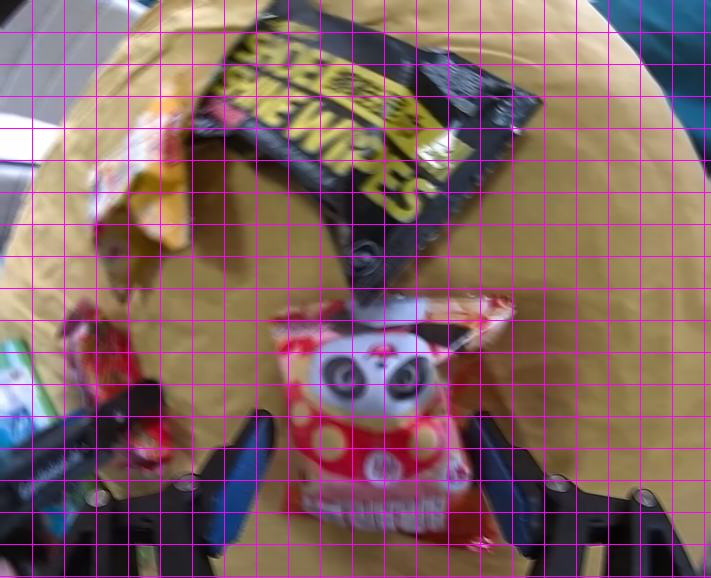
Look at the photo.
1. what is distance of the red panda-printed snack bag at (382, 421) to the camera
Looks like 4in.
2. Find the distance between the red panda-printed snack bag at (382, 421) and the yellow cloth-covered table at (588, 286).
Around 3in.
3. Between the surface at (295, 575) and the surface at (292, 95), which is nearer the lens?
The surface at (292, 95), I think.
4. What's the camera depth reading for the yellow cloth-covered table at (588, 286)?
Roughly 4in.
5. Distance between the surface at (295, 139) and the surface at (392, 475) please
I get 5in.
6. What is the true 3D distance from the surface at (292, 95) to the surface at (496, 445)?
Around 5in.
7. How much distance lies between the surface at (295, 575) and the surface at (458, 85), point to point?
Roughly 11in.
